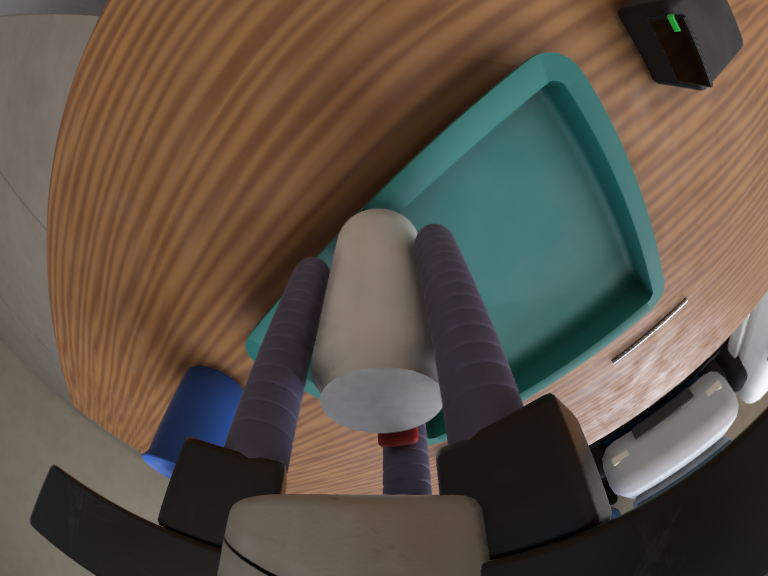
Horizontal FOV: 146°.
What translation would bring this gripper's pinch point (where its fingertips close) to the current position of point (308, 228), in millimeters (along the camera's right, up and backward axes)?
(-47, 34, -43)

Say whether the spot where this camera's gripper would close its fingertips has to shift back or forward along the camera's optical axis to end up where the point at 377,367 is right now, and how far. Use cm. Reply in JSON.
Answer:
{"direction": "back", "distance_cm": 6.9}

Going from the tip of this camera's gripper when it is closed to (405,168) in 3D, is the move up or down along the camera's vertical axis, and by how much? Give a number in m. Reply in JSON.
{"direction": "up", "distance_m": 0.053}

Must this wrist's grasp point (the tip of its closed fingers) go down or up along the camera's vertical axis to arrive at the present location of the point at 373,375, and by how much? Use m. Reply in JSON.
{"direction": "down", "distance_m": 0.026}

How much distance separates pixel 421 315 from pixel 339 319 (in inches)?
0.93

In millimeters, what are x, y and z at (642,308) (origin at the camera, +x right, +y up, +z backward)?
(217, -17, -186)

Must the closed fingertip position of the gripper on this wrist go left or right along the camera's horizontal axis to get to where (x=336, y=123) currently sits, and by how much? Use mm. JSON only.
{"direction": "left", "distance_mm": 25}

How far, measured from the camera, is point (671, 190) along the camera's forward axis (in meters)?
0.156

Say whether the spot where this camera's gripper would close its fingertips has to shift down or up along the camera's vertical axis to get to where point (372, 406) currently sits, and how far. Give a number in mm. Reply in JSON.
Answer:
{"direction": "down", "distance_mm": 38}

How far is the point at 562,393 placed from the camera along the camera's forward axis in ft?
0.974

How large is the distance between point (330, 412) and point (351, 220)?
9.3 centimetres

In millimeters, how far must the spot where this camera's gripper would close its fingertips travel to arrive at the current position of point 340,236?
29

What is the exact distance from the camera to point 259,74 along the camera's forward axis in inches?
5.03

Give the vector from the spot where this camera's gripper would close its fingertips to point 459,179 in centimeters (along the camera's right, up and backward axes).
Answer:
(4.5, 5.9, -2.2)

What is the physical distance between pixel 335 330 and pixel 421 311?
26 millimetres

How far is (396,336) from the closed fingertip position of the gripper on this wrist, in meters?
0.066

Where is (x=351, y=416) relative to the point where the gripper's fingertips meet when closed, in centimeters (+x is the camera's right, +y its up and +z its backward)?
(-0.9, -4.3, 5.5)

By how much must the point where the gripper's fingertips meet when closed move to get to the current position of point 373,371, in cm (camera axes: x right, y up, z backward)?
(-0.2, -2.5, 6.9)

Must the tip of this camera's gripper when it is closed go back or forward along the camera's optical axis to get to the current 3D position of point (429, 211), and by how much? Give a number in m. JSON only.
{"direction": "forward", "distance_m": 0.034}

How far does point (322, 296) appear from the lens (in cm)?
11.3
